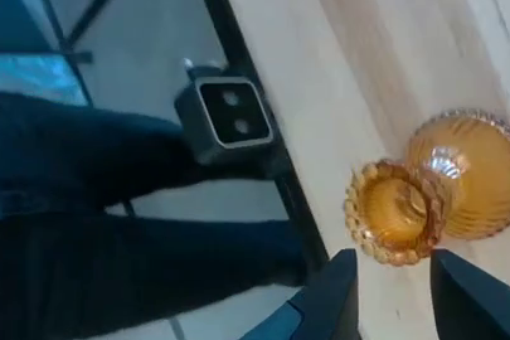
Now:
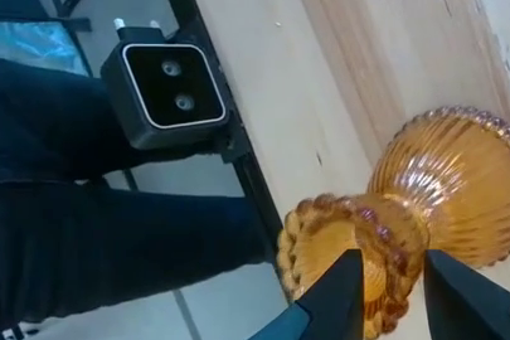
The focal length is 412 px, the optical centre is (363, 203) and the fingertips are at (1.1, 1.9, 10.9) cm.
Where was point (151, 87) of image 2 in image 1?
[217, 114]
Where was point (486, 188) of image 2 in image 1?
[490, 171]
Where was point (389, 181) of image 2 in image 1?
[418, 163]
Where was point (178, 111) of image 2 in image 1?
[236, 133]
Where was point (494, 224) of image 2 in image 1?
[495, 201]
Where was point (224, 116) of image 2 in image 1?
[271, 137]
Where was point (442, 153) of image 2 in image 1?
[456, 143]
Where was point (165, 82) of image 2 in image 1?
[226, 110]
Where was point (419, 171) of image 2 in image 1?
[440, 157]
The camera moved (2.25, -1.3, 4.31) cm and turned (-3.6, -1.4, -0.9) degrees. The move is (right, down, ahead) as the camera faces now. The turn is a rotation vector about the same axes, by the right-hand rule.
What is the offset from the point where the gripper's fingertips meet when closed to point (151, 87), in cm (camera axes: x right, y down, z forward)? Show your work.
Match in image 1: (217, 114)
Lens distortion: small
Without the rotation = (217, 114) rotated by (3.6, 1.4, 0.9) degrees = (228, 85)
Shift in x = 228 - 151 = 77 px
Pixels from centre = 228 - 363 = -135 px
Depth = (focal length * move right - pixels from centre * move ahead) / shift = (412 * 2.25 - (-135) * 4.31) / 77 = (927 - (-581.85)) / 77 = 1508.85 / 77 = 19.6 cm
Right of the camera = (x - centre x) * depth / focal length = (151 - 363) * 19.6 / 412 = -10.1 cm
Down from the camera = (y - centre y) * depth / focal length = (87 - 203) * 19.6 / 412 = -5.5 cm
From the fingertips = (right, down, depth) - fingertips = (-10.1, -5.5, 19.6) - (1.1, 1.9, 10.9) = (-11.2, -7.4, 8.7) cm
If I closed now, would that point be between the fingertips? no
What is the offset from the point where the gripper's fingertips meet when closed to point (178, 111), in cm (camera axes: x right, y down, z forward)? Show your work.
Match in image 1: (236, 133)
Lens distortion: small
Without the rotation = (236, 133) rotated by (3.6, 1.4, 0.9) degrees = (247, 105)
Shift in x = 247 - 178 = 69 px
Pixels from centre = 247 - 363 = -116 px
Depth = (focal length * move right - pixels from centre * move ahead) / shift = (412 * 2.25 - (-116) * 4.31) / 69 = (927 - (-499.96)) / 69 = 1426.96 / 69 = 20.7 cm
Right of the camera = (x - centre x) * depth / focal length = (178 - 363) * 20.7 / 412 = -9.3 cm
Down from the camera = (y - centre y) * depth / focal length = (111 - 203) * 20.7 / 412 = -4.6 cm
From the fingertips = (right, down, depth) - fingertips = (-9.3, -4.6, 20.7) - (1.1, 1.9, 10.9) = (-10.4, -6.5, 9.8) cm
If I closed now, would that point be between the fingertips? no
